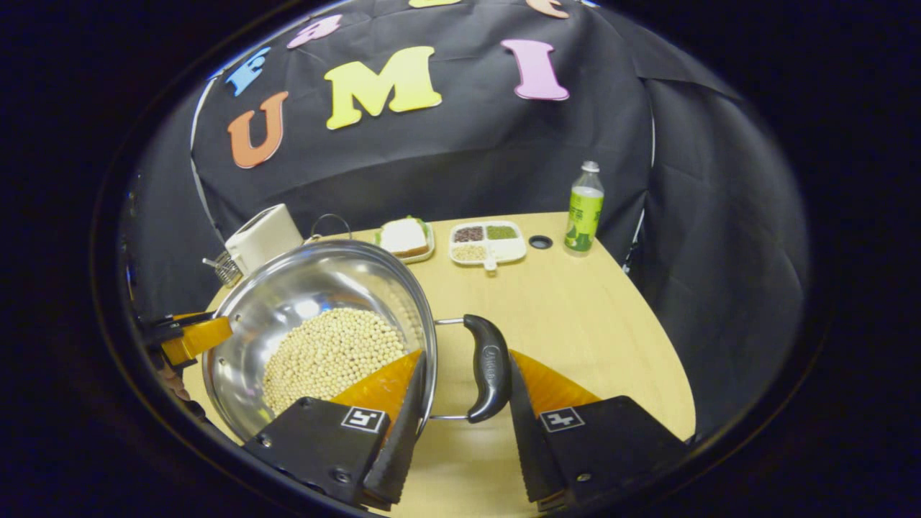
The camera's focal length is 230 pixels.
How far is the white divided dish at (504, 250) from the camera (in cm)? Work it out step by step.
True span: about 16.3 cm
Opposite edges: (449, 249), (524, 243)
Span in pixels = sqrt((524 - 449)^2 + (249 - 243)^2) = 75 px
Distance from the camera = focal length * true span / span in pixels = 230 * 16.3 / 75 = 50.0 cm
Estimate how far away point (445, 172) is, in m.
0.66
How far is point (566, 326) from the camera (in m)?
0.31
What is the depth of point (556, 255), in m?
0.45
